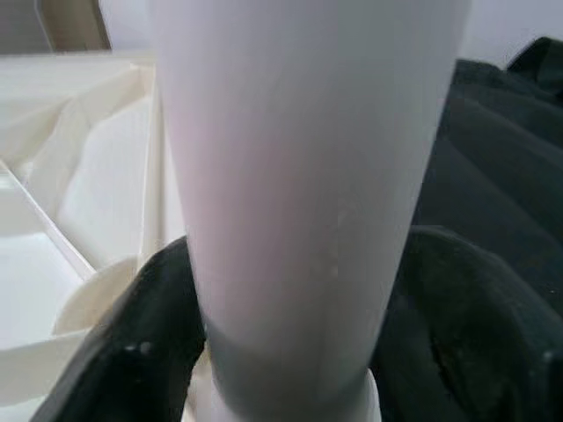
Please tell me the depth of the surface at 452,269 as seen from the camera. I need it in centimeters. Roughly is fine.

Close to 7 centimeters.

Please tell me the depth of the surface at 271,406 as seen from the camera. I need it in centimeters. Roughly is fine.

Close to 7 centimeters.

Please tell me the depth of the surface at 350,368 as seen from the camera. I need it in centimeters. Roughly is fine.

Close to 6 centimeters.

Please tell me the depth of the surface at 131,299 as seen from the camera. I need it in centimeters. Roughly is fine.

Close to 6 centimeters.

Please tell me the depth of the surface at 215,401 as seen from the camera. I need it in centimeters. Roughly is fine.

Close to 8 centimeters.

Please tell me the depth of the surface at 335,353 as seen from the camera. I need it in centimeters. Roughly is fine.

Close to 6 centimeters.

